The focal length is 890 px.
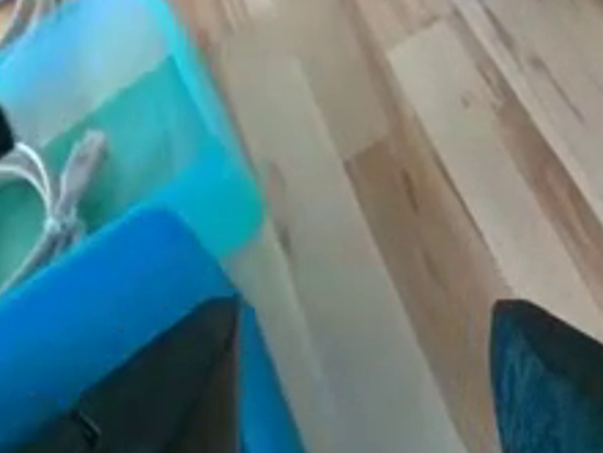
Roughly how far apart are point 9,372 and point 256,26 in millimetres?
246

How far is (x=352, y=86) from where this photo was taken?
470 mm

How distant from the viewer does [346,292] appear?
0.405 metres

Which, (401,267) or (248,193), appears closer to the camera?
(401,267)

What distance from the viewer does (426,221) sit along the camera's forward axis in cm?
40.3

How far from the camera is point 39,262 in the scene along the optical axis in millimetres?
482

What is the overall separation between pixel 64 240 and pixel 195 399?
1.405ft

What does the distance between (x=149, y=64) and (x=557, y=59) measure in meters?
0.265

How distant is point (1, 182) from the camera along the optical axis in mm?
563

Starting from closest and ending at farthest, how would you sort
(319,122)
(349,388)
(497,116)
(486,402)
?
(486,402) → (349,388) → (497,116) → (319,122)

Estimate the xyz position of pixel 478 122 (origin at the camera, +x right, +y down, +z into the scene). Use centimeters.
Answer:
(8.3, -4.9, 41.6)

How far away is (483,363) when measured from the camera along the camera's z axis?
13.98 inches

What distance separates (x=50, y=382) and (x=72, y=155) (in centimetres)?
13.4

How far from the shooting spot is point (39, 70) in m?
0.539

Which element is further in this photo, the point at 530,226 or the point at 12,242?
the point at 12,242

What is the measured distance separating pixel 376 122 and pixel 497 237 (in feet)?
0.327

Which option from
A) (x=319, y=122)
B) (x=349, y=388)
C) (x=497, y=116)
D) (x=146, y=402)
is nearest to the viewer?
(x=146, y=402)

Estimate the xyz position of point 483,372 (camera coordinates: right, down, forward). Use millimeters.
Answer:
(72, 57, 354)

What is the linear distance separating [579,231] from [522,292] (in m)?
0.034

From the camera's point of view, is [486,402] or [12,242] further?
[12,242]

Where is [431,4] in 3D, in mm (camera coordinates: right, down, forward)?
(70, -119, 471)

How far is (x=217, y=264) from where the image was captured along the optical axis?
41.4cm

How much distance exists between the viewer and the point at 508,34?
0.434 m
